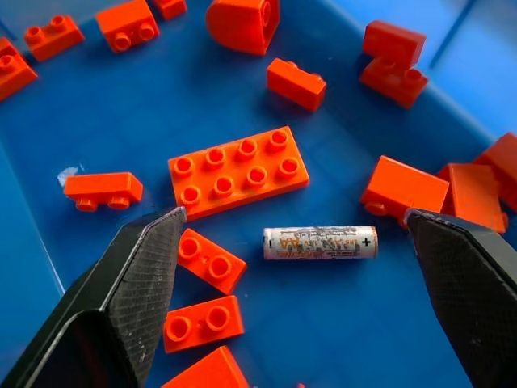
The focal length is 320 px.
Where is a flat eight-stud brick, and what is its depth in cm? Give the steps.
Position in the image: (239, 171)
Opposite edges: (174, 191), (300, 154)
Size in the image = sqrt((300 - 174)^2 + (191 - 154)^2) = 131 px
Actual size ≈ 6.3 cm
Distance from the camera = focal length * actual size / size in the image = 320 * 6.3 / 131 = 15.4 cm
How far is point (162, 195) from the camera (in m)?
0.16
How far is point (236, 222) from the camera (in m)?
0.15
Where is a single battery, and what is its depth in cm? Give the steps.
Position in the image: (320, 242)
Opposite edges: (263, 244), (377, 242)
Size in the image = sqrt((377 - 263)^2 + (244 - 242)^2) = 114 px
Actual size ≈ 4.7 cm
Distance from the camera = focal length * actual size / size in the image = 320 * 4.7 / 114 = 13.2 cm
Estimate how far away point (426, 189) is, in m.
0.14
